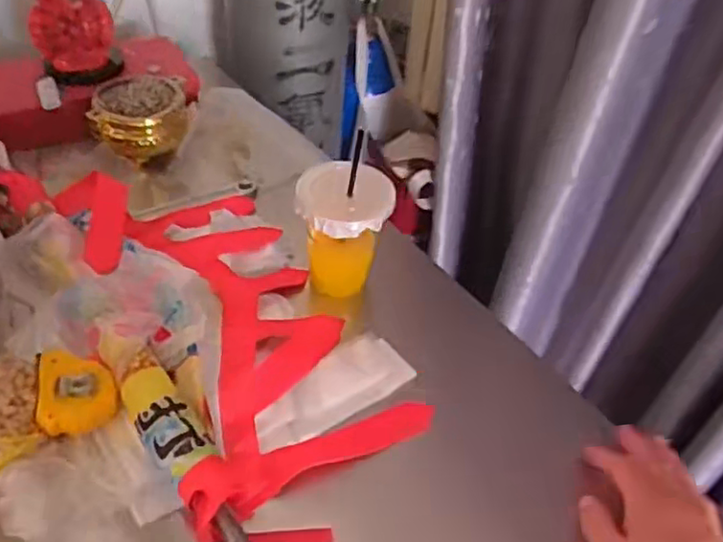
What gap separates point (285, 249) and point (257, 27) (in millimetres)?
549

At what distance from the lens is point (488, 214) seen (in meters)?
1.359

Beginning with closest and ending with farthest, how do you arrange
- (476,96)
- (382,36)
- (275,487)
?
(275,487)
(476,96)
(382,36)

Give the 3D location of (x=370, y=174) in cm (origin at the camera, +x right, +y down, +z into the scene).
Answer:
(0.8, -9.7, 66.1)

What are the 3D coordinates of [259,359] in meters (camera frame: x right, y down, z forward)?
(-0.097, 0.084, 0.615)

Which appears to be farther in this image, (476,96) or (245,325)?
(476,96)

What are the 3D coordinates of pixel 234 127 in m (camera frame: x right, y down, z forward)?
(-0.189, -0.211, 0.955)

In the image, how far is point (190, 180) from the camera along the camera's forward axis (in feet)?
2.908

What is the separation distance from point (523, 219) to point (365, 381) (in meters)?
0.572

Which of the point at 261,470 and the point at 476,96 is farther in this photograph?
the point at 476,96

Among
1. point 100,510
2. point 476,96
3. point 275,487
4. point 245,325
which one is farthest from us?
point 476,96

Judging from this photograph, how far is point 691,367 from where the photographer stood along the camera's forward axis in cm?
102.9

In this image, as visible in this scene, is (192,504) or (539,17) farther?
(539,17)

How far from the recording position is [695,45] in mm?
891

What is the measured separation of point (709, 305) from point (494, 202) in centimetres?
46.3

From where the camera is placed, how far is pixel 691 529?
49.3 cm

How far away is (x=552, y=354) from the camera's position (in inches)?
52.01

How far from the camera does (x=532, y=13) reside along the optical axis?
3.460ft

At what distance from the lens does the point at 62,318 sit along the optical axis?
0.610 m

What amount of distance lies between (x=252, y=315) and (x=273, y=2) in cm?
66.0

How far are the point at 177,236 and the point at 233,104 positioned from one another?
0.337 meters

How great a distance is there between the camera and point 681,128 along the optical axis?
933 millimetres

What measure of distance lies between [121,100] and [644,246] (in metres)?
0.798
